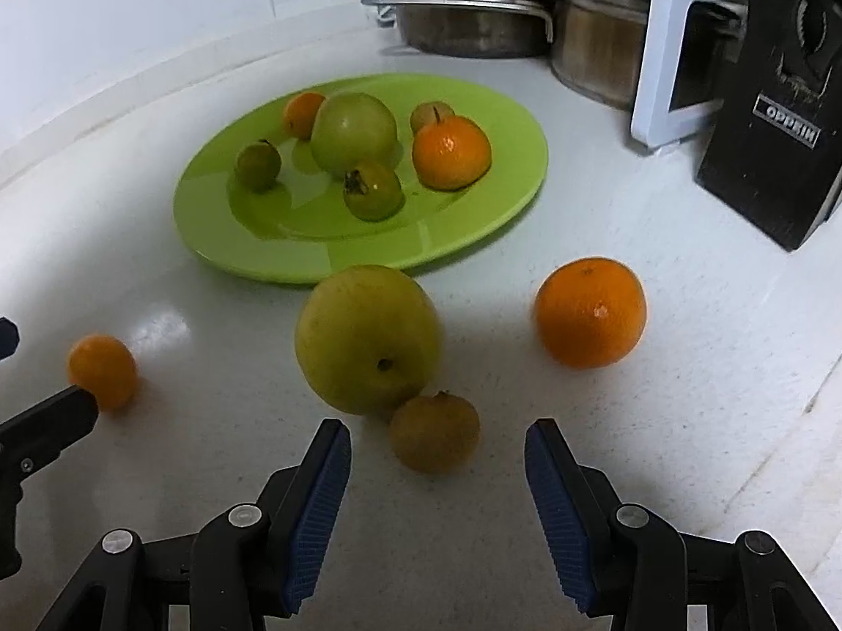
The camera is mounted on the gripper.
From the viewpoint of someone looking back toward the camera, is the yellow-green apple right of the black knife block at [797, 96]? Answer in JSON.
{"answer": "yes"}
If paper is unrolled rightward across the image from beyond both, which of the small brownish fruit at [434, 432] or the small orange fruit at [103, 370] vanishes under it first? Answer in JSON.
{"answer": "the small orange fruit"}
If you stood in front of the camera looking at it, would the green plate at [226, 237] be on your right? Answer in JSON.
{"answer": "yes"}
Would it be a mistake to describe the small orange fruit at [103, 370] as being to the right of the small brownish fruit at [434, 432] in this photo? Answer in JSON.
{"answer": "yes"}
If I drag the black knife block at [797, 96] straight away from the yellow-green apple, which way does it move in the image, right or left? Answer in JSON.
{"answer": "right"}
